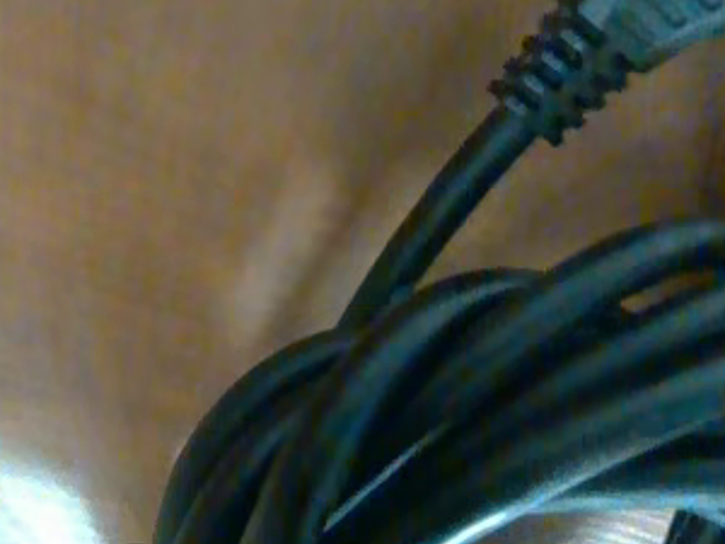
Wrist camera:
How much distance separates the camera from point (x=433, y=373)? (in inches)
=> 3.1 inches
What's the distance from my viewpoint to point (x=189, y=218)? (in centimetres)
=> 8.6 centimetres
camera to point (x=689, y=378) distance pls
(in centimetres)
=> 8.1 centimetres
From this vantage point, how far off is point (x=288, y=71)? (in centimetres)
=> 8.4 centimetres
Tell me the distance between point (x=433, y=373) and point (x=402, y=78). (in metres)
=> 0.033 metres
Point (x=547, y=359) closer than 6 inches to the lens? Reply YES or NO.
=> YES
